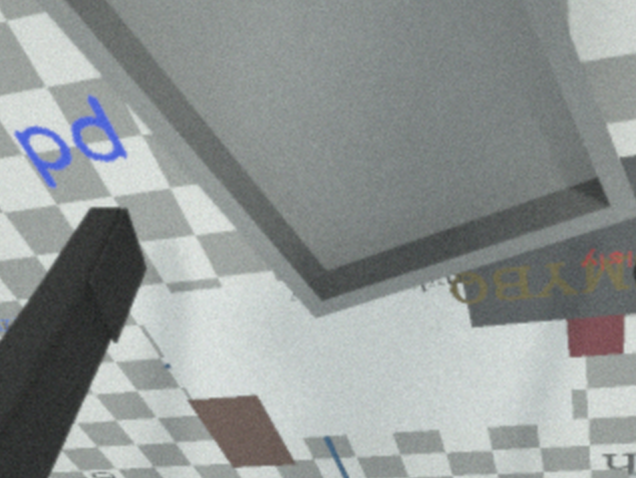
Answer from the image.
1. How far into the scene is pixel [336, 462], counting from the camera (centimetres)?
27.0 cm
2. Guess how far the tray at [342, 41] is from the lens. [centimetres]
14.0 cm
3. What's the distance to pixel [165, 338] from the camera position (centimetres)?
22.7 cm
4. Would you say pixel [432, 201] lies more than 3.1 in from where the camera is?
Yes
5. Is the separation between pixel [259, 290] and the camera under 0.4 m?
Yes
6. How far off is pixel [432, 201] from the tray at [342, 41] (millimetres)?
50 mm
